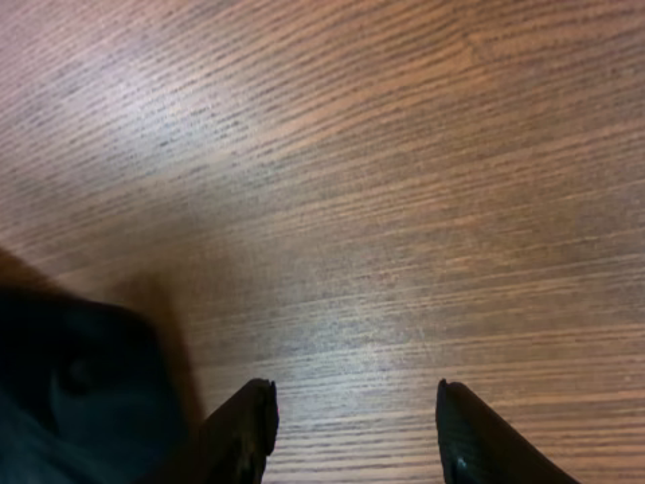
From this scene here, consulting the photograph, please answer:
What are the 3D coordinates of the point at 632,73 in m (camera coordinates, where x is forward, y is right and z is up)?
(0.115, 0.087, 0.047)

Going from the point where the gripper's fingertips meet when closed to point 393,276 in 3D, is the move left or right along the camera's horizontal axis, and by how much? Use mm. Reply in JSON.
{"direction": "right", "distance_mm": 20}

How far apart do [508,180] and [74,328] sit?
212mm

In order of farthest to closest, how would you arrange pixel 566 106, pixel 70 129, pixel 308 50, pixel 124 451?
pixel 124 451, pixel 70 129, pixel 308 50, pixel 566 106

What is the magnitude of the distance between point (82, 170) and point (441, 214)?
15.3cm

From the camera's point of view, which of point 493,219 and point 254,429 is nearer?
point 254,429

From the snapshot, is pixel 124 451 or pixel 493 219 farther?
pixel 124 451

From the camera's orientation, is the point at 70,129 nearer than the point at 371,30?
No

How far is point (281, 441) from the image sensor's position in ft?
0.711

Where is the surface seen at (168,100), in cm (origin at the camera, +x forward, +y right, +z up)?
(16.8, -5.7, 5.3)

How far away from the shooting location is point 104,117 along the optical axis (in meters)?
0.181

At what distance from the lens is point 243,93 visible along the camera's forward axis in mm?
157

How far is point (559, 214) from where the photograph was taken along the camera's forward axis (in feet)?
0.443

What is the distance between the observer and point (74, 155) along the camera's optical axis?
0.634 feet

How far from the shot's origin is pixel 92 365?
22.0 cm

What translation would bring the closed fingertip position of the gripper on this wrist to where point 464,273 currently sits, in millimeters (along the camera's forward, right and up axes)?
(58, 44, 23)

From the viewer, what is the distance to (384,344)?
0.576ft

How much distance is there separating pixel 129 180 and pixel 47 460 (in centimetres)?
15.6

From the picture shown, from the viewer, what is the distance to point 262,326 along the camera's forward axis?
193 millimetres

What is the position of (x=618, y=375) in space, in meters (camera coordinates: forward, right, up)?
(0.147, 0.106, -0.048)

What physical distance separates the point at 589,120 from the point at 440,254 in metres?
0.063

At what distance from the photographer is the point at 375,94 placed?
14.1cm

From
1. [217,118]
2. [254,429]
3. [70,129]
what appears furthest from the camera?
[70,129]

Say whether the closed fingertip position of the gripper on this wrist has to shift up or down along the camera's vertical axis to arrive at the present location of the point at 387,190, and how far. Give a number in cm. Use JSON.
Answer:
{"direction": "up", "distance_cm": 5.3}

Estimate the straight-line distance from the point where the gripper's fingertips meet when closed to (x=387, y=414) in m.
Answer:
0.104
